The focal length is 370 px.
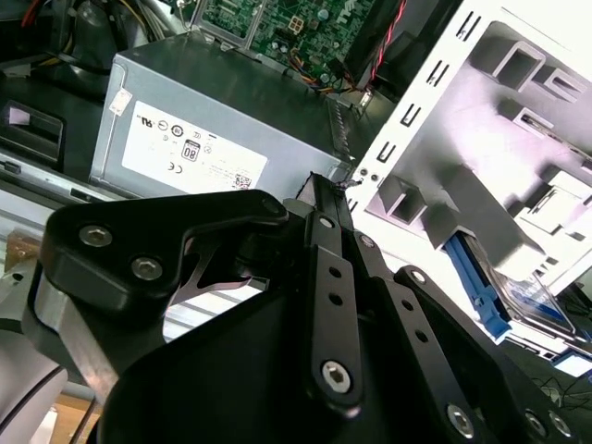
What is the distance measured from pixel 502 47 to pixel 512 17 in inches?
1.49

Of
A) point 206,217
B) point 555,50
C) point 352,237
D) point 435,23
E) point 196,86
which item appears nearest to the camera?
point 206,217

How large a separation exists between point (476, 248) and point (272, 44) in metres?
0.26

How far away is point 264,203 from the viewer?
0.377 ft

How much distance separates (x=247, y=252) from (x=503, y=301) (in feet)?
0.85

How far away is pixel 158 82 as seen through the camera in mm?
191

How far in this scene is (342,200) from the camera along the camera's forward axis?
15.4 centimetres

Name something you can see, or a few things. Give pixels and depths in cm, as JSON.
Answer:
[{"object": "case wall", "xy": [418, 113], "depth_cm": 17.9}]

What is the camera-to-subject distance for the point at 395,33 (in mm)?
173

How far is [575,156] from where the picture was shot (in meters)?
0.36

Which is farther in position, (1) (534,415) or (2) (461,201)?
(2) (461,201)

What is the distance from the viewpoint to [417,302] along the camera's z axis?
98mm

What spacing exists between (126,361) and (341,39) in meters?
0.30

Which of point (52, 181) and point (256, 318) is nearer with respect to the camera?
point (256, 318)

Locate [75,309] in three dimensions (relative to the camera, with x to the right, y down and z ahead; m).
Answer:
(-0.042, 0.017, 0.069)

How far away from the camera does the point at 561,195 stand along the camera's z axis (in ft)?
1.21

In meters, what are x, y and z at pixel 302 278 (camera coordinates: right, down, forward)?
(0.002, 0.015, 0.094)

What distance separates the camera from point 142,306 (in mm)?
68
